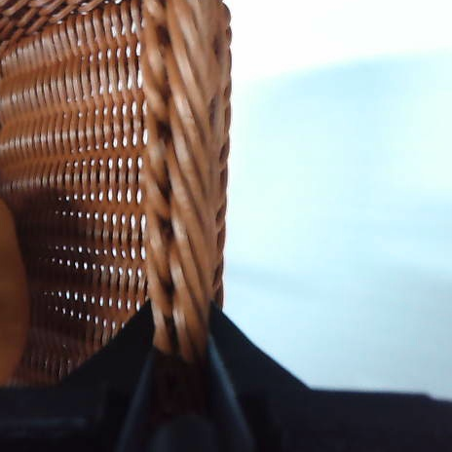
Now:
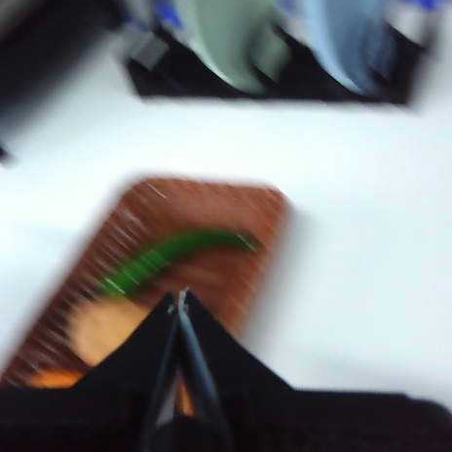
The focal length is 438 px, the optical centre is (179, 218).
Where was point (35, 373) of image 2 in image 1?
hidden
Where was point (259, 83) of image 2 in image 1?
out of view
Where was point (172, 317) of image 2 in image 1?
on the gripper
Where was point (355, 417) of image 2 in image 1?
on the gripper
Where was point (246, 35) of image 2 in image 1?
out of view
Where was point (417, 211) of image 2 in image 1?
out of view
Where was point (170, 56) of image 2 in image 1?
out of view
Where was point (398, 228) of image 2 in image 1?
out of view
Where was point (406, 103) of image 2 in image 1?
out of view
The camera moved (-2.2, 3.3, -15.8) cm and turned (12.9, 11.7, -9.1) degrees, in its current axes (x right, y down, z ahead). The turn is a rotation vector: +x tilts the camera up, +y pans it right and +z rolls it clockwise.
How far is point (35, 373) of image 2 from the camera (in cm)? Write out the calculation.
Match in image 1: hidden, so can't triangulate
Depth ≈ 40.0 cm
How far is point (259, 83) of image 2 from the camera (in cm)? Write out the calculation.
Match in image 1: out of view, so can't triangulate
Depth ≈ 58.5 cm
